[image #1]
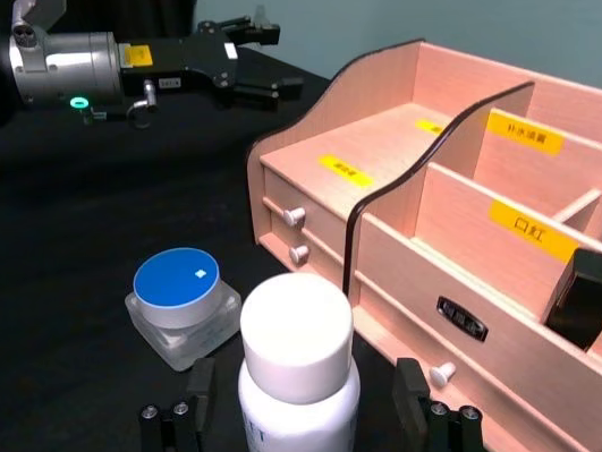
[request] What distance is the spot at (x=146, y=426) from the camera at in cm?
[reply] 13.1
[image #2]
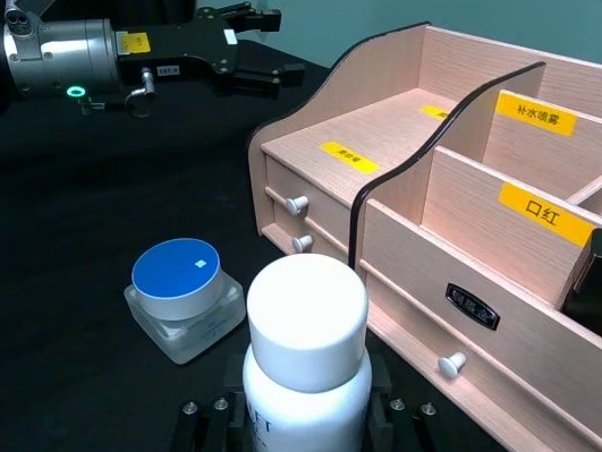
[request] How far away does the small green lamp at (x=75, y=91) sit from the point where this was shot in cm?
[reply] 34.0
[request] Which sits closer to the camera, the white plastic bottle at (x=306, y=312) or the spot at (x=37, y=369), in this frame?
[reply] white plastic bottle at (x=306, y=312)
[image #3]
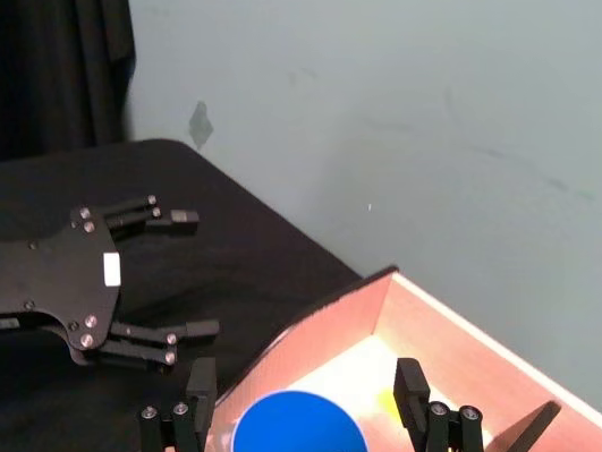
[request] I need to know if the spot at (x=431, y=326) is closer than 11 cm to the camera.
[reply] No.
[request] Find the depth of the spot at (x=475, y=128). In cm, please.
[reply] 36.0
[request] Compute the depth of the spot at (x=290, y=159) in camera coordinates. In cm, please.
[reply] 54.1
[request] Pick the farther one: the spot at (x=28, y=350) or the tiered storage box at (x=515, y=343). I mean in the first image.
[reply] spot at (x=28, y=350)
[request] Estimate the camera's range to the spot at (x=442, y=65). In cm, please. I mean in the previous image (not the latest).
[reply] 38.4
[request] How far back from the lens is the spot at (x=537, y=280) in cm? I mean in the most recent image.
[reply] 35.6
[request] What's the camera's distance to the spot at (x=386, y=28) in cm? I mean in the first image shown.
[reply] 59.1
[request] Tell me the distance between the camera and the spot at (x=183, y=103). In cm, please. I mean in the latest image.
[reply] 70.1
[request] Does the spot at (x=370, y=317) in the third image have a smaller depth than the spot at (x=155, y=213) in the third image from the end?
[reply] Yes.
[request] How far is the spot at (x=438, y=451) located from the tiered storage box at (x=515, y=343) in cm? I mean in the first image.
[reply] 10.7
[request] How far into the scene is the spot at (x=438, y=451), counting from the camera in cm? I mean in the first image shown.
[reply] 12.4
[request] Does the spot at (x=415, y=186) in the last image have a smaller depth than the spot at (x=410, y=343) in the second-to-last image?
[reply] No.
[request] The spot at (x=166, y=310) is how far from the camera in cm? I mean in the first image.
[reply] 26.2
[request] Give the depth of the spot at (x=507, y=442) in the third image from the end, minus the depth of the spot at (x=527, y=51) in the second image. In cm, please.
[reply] -8.2
